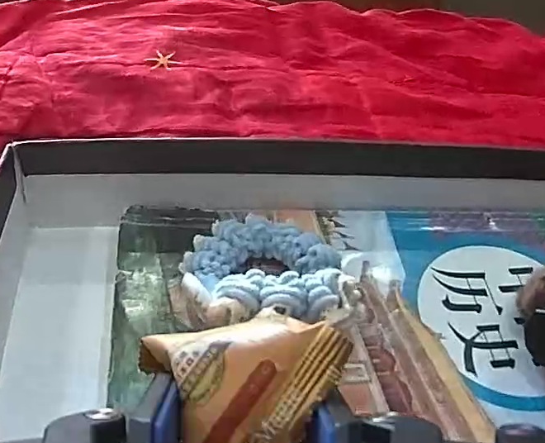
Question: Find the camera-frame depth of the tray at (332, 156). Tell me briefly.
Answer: Depth: 0.239m.

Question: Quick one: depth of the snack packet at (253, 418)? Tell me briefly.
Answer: Maybe 0.139m.

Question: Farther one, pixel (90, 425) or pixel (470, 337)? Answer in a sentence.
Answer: The more distant is pixel (470, 337).

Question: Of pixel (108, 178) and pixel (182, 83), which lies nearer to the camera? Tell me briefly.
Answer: Pixel (108, 178), by the look of it.

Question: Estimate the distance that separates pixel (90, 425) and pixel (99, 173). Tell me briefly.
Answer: Around 0.143m.

